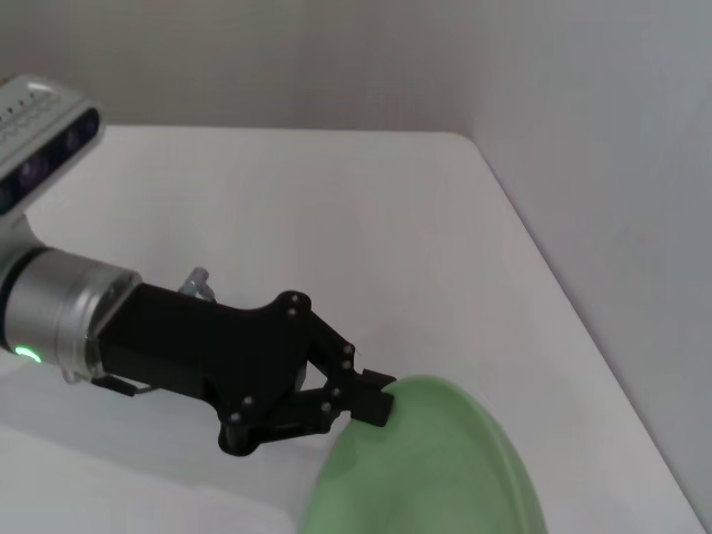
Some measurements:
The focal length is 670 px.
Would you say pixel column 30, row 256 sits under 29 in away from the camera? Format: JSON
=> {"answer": true}
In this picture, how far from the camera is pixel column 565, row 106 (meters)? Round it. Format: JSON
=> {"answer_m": 0.60}
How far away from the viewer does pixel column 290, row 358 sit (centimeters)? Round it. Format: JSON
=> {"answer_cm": 33}
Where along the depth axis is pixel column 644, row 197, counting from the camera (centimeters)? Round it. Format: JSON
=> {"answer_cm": 52}
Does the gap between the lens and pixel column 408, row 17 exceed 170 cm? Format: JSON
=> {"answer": false}
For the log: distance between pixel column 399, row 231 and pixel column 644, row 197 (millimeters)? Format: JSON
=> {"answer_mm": 215}
